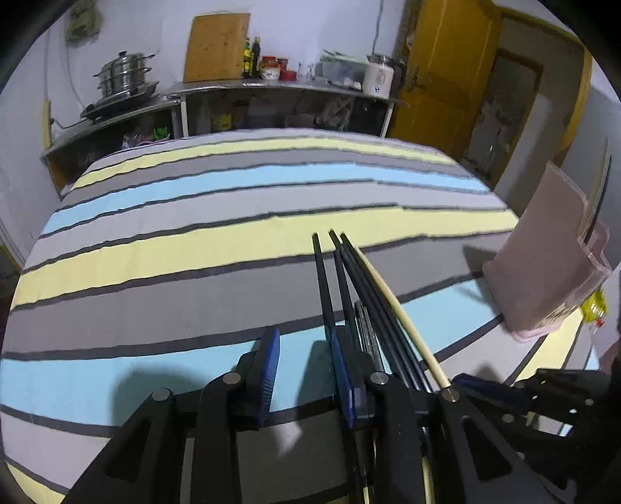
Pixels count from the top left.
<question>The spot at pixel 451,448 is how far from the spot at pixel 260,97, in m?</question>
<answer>1.439 meters or so.</answer>
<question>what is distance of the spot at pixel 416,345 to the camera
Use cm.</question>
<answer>Somewhere near 14.3 centimeters.</answer>
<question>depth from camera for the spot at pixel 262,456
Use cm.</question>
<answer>Its depth is about 9.2 centimeters.</answer>
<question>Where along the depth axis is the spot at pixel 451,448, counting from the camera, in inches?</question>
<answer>About 1.7 inches from the camera.</answer>
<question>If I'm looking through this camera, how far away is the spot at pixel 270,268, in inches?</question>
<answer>Roughly 6.6 inches from the viewpoint.</answer>
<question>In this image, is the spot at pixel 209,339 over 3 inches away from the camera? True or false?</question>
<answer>true</answer>
